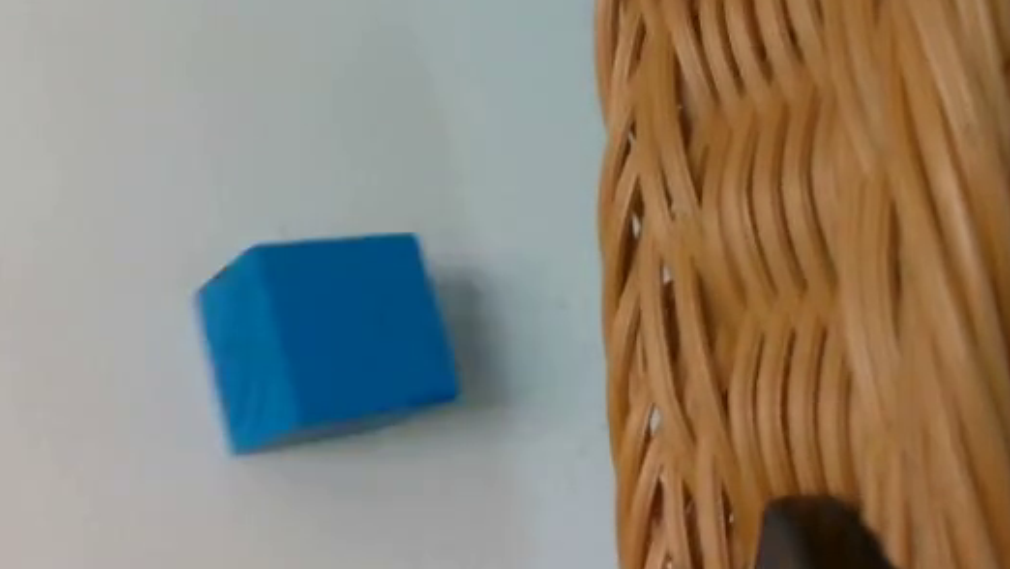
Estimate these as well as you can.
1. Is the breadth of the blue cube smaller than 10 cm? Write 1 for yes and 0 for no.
1
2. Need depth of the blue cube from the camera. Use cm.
32.0
